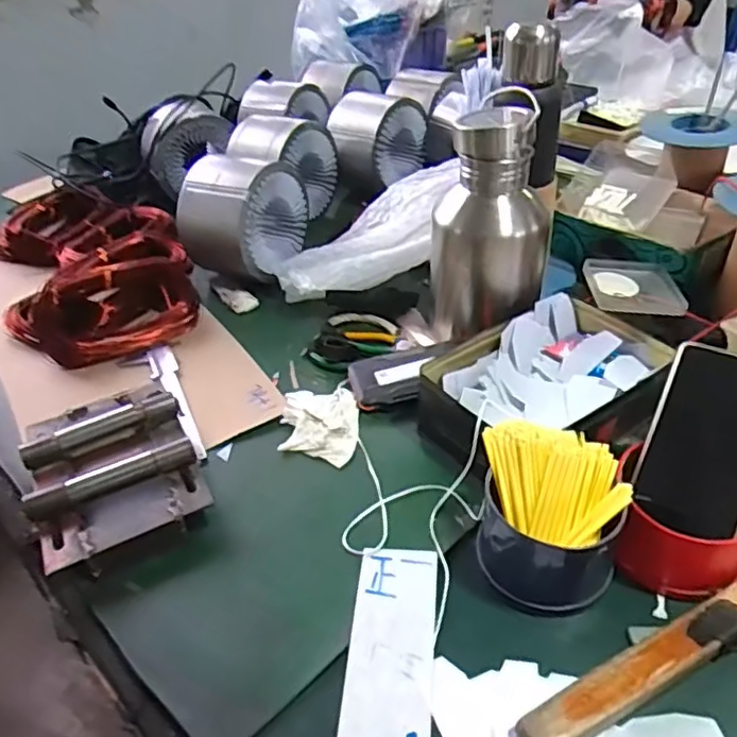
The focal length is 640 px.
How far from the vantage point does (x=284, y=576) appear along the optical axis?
0.494m

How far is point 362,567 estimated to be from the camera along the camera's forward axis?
0.499 meters

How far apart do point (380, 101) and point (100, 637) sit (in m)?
0.918

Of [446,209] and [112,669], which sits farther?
[446,209]

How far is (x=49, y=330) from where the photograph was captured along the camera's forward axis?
756mm

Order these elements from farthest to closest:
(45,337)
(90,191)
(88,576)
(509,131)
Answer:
(90,191) > (45,337) > (509,131) > (88,576)

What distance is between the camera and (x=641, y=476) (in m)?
0.491

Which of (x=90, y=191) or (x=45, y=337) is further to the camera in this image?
(x=90, y=191)

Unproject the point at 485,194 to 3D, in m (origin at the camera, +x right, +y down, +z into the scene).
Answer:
(0.120, -0.177, 0.654)

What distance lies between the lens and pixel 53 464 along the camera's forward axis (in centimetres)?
58.2

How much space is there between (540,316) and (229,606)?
1.348ft

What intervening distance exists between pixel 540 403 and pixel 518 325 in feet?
0.299

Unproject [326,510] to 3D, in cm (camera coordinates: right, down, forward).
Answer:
(-3.6, 12.2, 54.9)

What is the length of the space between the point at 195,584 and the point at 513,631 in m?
0.240

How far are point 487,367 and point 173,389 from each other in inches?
13.46

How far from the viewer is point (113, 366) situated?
0.770 m

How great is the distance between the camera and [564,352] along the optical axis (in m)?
0.653

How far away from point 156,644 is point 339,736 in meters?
0.148

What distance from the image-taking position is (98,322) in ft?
2.607

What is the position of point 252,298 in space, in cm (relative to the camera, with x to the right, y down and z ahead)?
(-15.3, -9.2, 84.5)

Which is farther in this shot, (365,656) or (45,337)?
(45,337)

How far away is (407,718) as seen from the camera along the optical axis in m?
0.409

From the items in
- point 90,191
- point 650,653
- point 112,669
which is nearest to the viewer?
point 650,653
